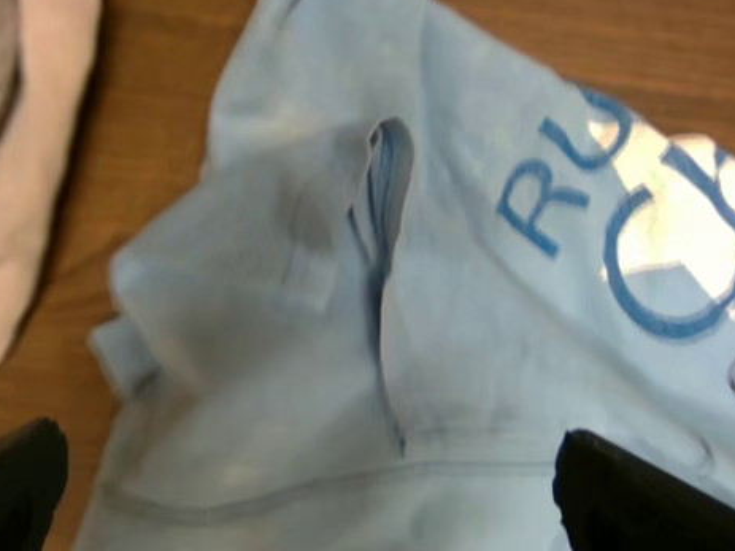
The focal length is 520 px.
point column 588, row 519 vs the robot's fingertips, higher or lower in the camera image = lower
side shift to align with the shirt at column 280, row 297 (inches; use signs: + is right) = -0.5
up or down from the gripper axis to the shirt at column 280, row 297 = down
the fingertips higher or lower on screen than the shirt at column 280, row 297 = lower
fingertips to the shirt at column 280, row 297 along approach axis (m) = 0.093
